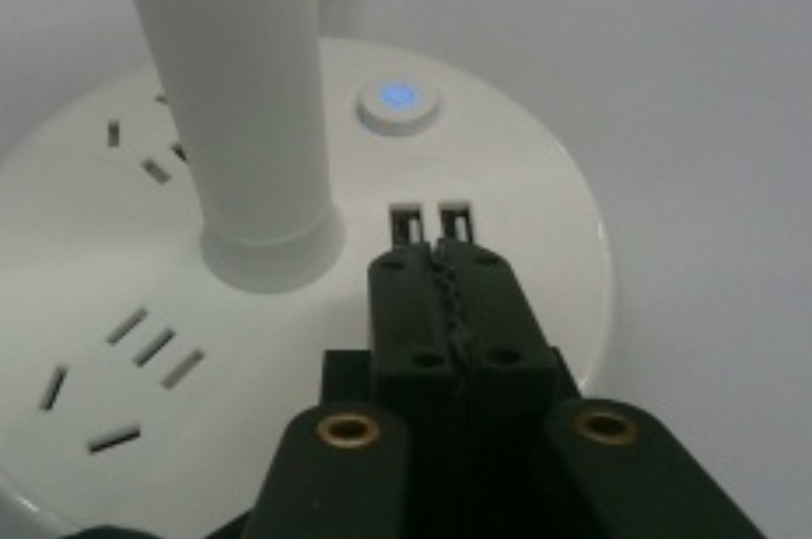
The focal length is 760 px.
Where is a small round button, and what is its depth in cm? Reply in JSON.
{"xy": [400, 103], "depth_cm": 14.8}
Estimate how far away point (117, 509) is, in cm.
10.5
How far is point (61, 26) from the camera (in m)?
0.222
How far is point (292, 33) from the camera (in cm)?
9.3
